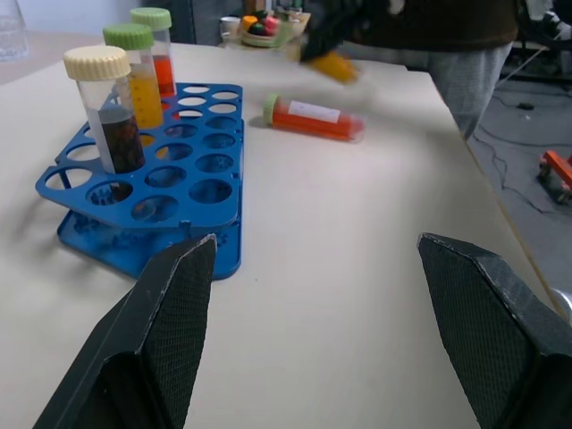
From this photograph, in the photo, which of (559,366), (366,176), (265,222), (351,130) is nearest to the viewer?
(559,366)

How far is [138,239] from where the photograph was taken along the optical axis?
25.2 cm

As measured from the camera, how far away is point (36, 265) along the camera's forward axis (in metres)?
0.234

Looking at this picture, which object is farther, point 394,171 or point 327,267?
point 394,171

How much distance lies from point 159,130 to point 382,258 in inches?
8.29

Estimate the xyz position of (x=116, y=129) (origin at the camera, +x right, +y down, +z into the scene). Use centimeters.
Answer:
(-10.9, -5.5, 22.7)

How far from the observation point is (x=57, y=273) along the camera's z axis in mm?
230

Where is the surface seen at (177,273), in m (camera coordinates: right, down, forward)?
(-0.023, 0.012, 0.074)

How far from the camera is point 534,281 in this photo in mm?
249

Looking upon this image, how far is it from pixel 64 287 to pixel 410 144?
1.194 feet

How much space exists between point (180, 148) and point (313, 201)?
0.387 ft

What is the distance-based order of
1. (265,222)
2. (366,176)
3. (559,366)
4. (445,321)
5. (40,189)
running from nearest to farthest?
(559,366) < (445,321) < (40,189) < (265,222) < (366,176)

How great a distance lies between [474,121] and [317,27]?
506 millimetres

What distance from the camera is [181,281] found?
0.249ft

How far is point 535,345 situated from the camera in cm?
5.7

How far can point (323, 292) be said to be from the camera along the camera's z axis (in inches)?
9.00

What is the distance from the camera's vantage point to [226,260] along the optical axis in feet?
0.791

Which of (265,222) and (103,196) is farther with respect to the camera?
(265,222)

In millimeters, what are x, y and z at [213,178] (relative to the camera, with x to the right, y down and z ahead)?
(-50, -25, 245)

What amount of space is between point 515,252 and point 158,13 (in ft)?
1.196

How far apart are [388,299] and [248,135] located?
251 mm

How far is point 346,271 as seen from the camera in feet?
0.803

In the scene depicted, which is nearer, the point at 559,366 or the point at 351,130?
the point at 559,366
